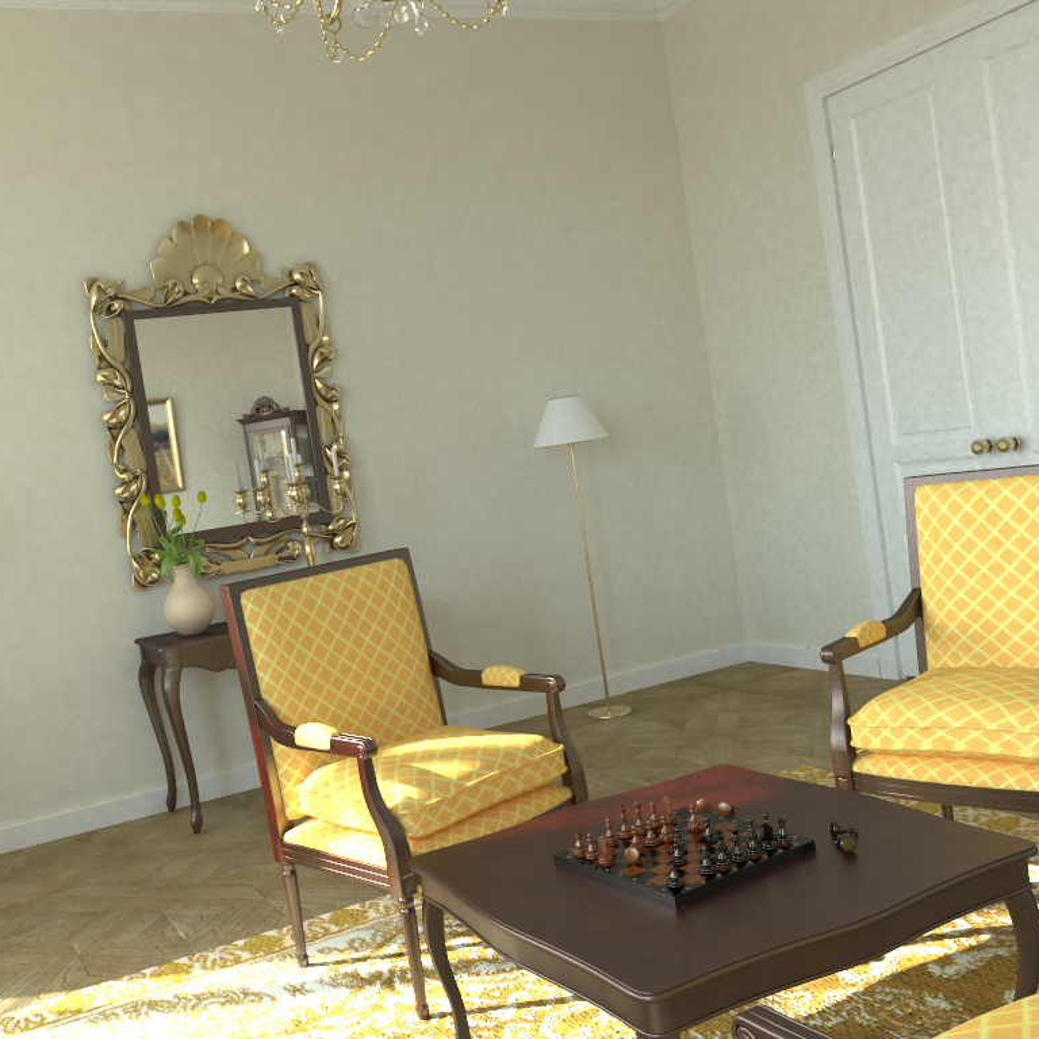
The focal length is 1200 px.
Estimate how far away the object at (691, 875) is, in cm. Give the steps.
Opposite edges: (555, 860), (814, 842)
Physical size ~ 51.4 cm
Apparent size = sqrt((814 - 555)**2 + (860 - 842)**2) = 260 px
Distance from the camera = focal length * physical size / apparent size = 1200 * 51.4 / 260 = 237.2 cm
